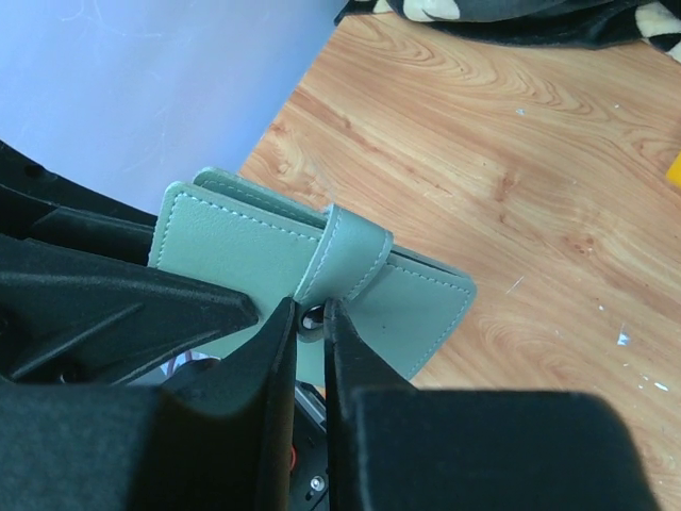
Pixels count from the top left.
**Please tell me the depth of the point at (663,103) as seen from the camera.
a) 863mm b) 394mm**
b

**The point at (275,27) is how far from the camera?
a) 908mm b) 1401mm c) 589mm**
c

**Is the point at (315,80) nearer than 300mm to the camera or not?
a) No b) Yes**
a

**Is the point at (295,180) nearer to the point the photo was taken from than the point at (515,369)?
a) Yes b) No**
b

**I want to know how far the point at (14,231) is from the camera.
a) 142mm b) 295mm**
a

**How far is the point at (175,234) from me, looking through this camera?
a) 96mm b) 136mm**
b

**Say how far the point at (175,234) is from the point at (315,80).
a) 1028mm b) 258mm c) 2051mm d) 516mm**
d

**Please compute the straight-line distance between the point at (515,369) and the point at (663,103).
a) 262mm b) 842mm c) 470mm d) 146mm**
a

